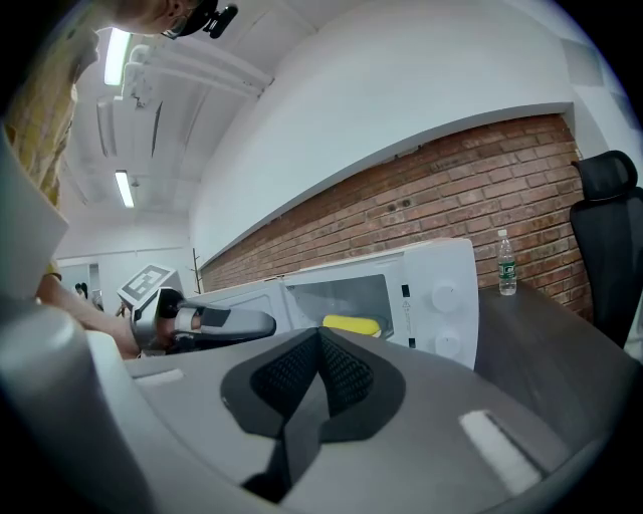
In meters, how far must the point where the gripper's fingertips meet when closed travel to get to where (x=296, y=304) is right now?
0.358

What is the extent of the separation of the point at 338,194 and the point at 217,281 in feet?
8.357

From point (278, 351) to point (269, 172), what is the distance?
1.165 meters

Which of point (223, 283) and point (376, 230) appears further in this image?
point (223, 283)

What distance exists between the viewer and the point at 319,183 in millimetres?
759

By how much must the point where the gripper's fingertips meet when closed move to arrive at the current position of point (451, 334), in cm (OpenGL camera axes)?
(18.9, -6.0, -5.4)

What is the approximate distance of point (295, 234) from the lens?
105.4 centimetres

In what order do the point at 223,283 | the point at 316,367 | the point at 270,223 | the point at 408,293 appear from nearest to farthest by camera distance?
the point at 316,367
the point at 408,293
the point at 270,223
the point at 223,283

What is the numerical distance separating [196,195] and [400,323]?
3.876m

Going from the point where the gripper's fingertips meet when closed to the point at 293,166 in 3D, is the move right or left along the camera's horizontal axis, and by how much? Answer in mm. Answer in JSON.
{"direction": "left", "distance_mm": 166}

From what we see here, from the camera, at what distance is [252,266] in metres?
1.463

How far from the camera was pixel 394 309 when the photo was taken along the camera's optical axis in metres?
0.250

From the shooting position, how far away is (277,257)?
1.202m

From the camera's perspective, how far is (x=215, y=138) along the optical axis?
163.2 cm

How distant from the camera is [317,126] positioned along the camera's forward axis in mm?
705

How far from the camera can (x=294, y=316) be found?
1.397ft

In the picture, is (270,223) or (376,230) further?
(270,223)

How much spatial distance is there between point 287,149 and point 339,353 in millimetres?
1096

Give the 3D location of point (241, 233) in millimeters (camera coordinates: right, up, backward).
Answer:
(-744, 195, -1297)

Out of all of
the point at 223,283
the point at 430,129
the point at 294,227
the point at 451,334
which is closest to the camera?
the point at 451,334

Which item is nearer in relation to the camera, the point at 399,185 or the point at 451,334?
the point at 451,334

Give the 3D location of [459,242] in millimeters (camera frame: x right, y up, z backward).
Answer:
(177, 16, -156)

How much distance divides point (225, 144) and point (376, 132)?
6.519 ft

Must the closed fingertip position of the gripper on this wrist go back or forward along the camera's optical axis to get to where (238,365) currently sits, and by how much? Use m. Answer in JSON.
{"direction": "back", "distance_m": 0.050}

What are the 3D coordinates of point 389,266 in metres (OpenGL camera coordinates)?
(0.115, -0.021, -0.248)

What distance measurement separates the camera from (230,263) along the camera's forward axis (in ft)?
6.006

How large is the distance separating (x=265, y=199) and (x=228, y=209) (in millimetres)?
741
